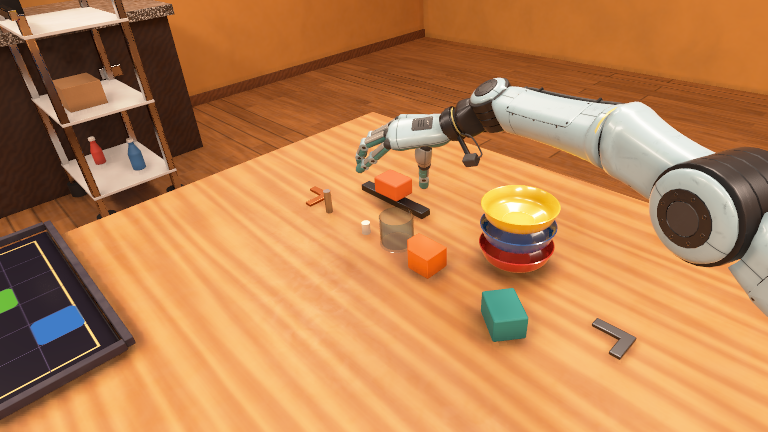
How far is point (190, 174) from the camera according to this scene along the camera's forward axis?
3186mm

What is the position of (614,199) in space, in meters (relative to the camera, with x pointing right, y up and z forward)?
(0.565, 0.040, 1.213)

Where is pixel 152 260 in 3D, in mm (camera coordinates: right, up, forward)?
(-521, -100, 1114)

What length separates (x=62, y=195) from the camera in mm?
3030

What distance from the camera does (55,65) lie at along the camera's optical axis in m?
2.77

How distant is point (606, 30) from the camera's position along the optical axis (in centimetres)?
438.7

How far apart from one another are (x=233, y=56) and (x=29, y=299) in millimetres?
3802

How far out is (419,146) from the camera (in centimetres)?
93.2

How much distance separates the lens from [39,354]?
87.5cm

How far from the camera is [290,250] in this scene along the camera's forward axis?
111.5 cm

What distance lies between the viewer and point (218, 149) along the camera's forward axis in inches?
137.57

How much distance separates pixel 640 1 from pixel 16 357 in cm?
470.8

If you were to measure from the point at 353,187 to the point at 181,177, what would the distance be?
2.19 meters

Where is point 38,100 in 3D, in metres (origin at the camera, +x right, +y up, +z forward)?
(-1.861, 0.622, 2.665)

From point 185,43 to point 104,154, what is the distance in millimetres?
1506

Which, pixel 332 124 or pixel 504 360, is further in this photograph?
pixel 332 124

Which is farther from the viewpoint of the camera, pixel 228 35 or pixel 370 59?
pixel 370 59

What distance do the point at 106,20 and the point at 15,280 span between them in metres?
1.72

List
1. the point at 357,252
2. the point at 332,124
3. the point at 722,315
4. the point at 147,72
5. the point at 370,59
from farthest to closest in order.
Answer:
the point at 370,59
the point at 332,124
the point at 147,72
the point at 357,252
the point at 722,315

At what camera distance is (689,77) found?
13.325ft

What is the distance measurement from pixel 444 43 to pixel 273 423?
17.869 feet

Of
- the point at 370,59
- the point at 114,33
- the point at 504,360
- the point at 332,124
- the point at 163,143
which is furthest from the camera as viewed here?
the point at 370,59

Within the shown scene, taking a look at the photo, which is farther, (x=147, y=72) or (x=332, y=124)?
(x=332, y=124)
